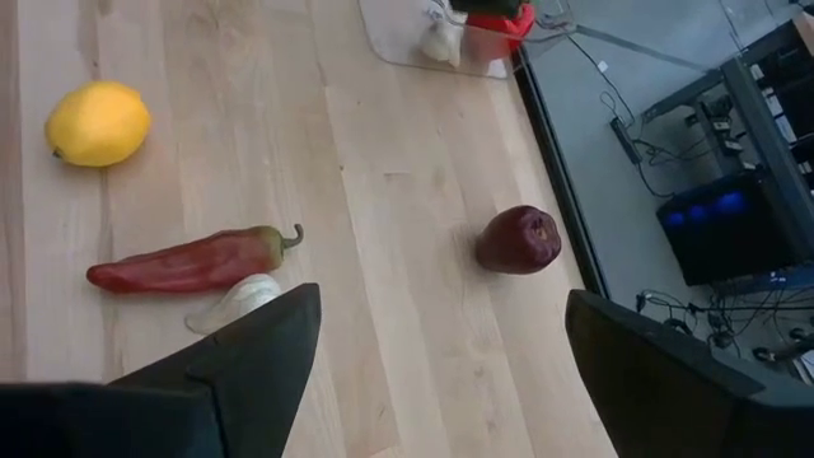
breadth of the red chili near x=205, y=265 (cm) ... 4
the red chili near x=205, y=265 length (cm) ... 14
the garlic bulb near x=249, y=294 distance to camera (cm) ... 29
